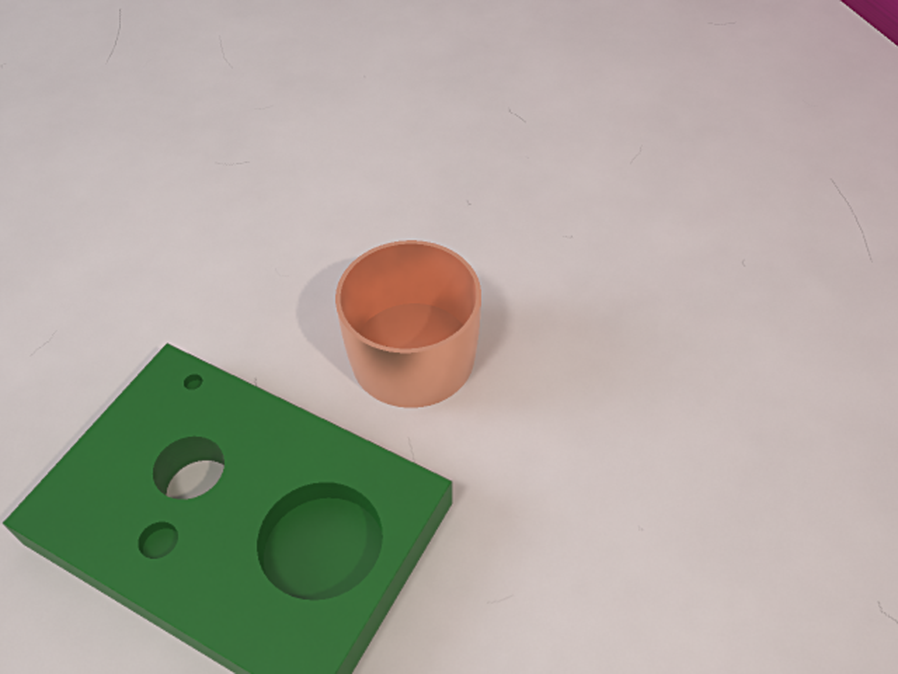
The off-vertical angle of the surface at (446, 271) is 1 deg.
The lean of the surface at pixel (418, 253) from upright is 0 deg.
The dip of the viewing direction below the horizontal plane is 53 deg.
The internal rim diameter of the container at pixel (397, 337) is 6 centimetres.
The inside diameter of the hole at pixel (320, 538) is 5 centimetres.
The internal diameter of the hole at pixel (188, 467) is 3 centimetres.
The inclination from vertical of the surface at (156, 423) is 90 deg.
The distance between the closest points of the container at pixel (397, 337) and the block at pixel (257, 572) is 3 centimetres.
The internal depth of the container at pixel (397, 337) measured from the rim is 4 centimetres.
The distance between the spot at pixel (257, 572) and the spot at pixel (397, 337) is 14 centimetres.
